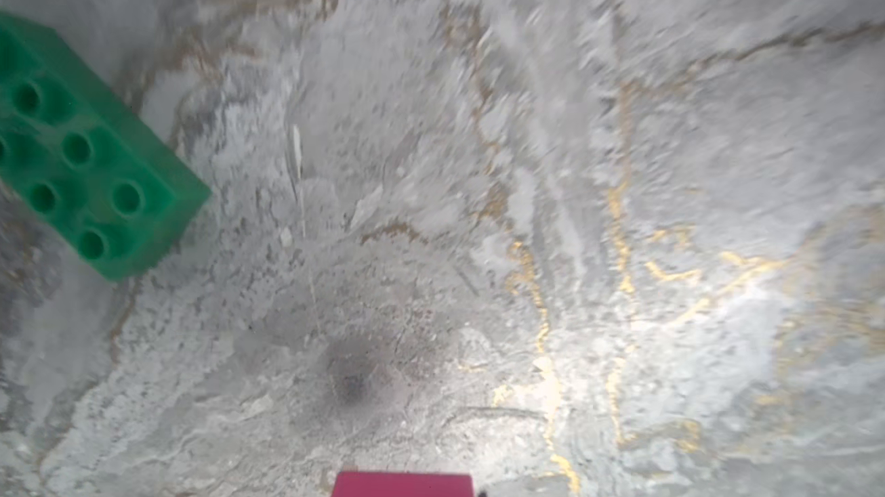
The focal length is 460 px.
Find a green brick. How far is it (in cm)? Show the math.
Position in the image: (18, 97)
Edges: (15, 192), (110, 91)
Size in the image = √((110 − 15)² + (192 − 91)²) = 139 px
Actual size ≈ 3.5 cm
Depth = focal length × actual size / size in the image = 460 × 3.5 / 139 = 11.6 cm
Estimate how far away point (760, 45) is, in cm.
11.6
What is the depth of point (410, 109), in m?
0.13
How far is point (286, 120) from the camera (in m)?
0.13
